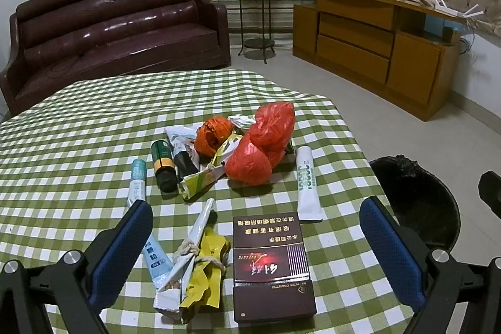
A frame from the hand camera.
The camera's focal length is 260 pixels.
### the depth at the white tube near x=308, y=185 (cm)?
22.2

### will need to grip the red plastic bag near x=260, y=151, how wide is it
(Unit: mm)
36

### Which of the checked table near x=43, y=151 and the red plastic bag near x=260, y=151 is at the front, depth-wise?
red plastic bag

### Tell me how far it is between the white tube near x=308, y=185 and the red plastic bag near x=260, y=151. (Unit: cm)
5.8

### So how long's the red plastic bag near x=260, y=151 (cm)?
7.6

